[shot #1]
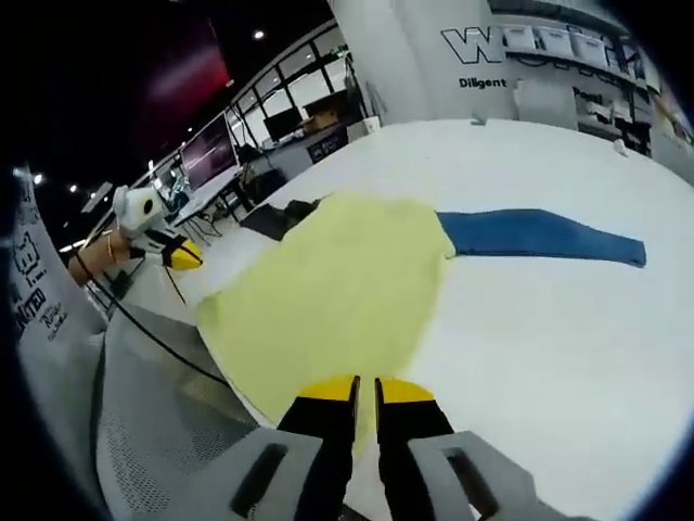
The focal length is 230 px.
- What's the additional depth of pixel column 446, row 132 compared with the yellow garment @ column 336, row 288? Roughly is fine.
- It's 403 mm farther away.
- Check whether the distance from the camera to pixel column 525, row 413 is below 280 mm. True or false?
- true
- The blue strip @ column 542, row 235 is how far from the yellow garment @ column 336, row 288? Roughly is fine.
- I'd say 268 mm.
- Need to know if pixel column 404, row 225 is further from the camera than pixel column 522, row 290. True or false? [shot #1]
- true
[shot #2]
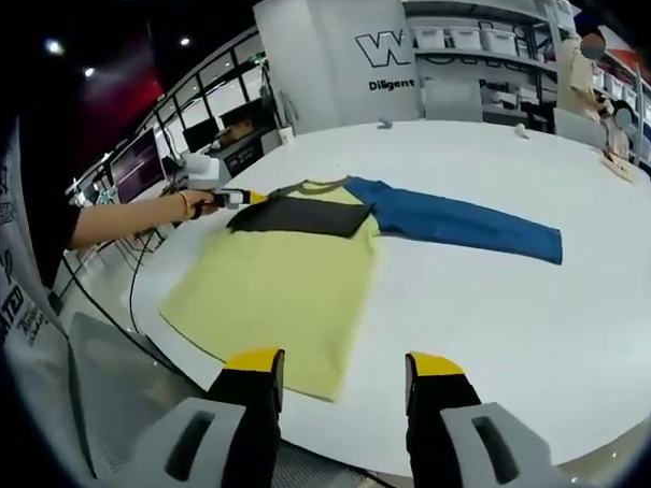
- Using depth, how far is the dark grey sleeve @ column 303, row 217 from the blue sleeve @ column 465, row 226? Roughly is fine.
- About 287 mm apart.
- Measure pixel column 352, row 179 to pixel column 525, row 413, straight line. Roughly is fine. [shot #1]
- 564 mm
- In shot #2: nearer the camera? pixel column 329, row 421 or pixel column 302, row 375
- Looks like pixel column 329, row 421.
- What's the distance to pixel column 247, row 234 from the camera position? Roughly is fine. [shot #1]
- I'd say 526 mm.
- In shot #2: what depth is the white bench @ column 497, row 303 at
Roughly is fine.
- Looks like 195 mm.
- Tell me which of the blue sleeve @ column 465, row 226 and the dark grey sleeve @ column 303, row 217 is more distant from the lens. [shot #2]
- That would be the dark grey sleeve.
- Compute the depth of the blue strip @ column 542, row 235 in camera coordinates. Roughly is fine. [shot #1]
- About 215 mm from the camera.
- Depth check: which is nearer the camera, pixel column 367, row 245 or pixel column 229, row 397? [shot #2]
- Pixel column 229, row 397 is nearer the lens.
